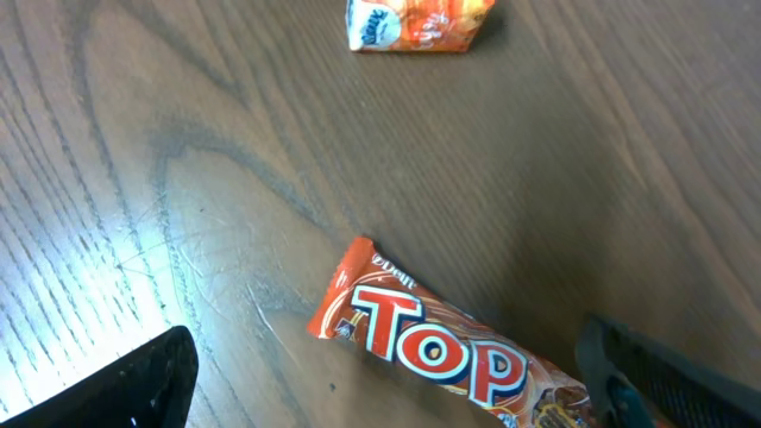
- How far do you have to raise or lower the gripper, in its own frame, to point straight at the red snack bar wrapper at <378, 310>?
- You'd move 4.5 cm down.
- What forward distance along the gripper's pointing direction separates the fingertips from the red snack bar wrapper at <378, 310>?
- I'd say 7.3 cm.
